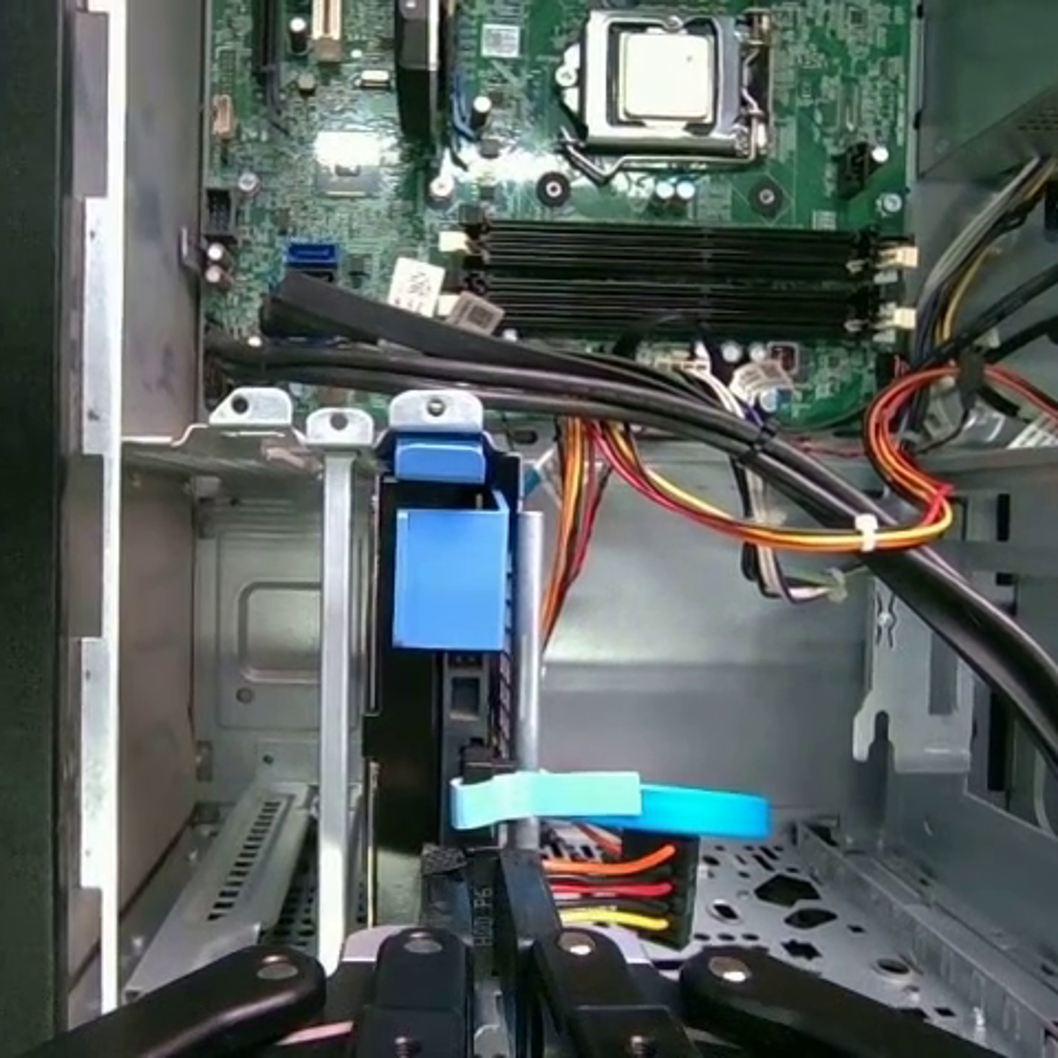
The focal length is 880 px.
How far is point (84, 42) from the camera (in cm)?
14.7
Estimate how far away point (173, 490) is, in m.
0.278
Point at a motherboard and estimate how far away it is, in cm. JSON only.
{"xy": [598, 170], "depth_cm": 29.8}
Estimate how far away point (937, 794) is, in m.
0.281
